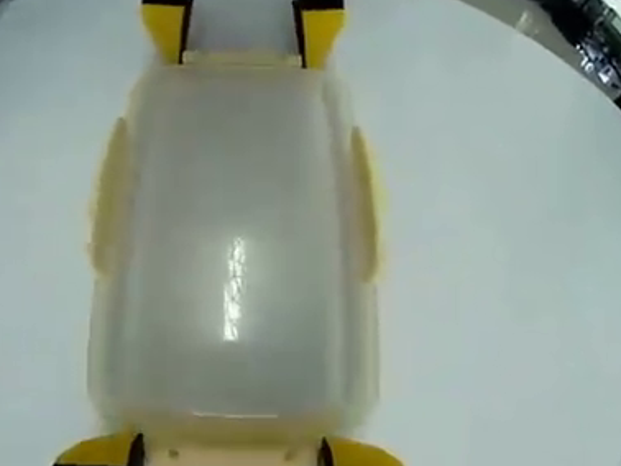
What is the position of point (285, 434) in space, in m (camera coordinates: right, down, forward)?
(-0.006, 0.069, 0.105)

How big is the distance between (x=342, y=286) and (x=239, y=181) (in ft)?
0.195

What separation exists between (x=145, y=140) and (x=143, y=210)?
0.033 metres

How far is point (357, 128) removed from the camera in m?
0.177

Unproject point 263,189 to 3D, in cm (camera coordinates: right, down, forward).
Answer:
(-1.9, -1.8, 14.0)

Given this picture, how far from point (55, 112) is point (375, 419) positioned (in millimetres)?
220

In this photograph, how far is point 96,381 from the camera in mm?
103

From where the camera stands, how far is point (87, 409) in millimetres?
99

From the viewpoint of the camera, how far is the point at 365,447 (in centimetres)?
9.3

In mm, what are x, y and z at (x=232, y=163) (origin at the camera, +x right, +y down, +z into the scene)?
(-31, -29, 140)

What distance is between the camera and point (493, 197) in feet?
0.611

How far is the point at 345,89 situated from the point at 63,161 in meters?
0.155

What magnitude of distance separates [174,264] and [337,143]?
98 mm

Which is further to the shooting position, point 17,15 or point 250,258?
point 17,15

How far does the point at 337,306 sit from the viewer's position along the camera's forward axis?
13.5 centimetres

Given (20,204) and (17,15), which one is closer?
(20,204)

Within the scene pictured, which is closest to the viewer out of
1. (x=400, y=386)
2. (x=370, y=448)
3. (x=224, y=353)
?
(x=370, y=448)

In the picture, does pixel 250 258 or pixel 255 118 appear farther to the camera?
pixel 255 118

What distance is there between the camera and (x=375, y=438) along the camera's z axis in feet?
0.401

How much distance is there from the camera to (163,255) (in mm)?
122

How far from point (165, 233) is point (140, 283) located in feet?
0.070

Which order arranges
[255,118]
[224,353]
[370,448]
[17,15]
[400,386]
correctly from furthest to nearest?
1. [17,15]
2. [255,118]
3. [400,386]
4. [224,353]
5. [370,448]

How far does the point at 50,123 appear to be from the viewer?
0.461 ft
